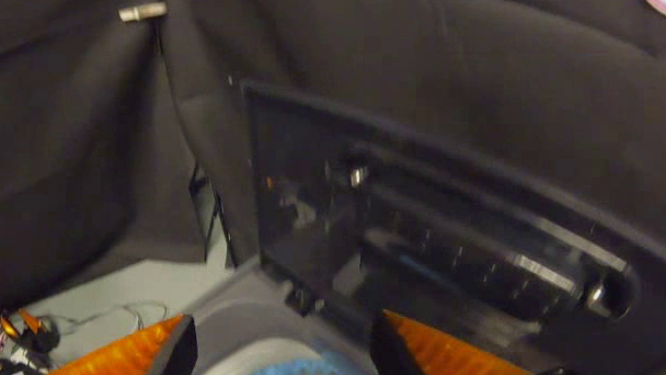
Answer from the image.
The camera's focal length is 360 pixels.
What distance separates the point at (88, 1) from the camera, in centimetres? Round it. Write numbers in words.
Fifty-six centimetres.

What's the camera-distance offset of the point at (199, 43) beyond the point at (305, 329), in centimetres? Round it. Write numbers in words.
Forty centimetres.

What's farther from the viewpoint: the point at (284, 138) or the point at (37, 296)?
The point at (37, 296).

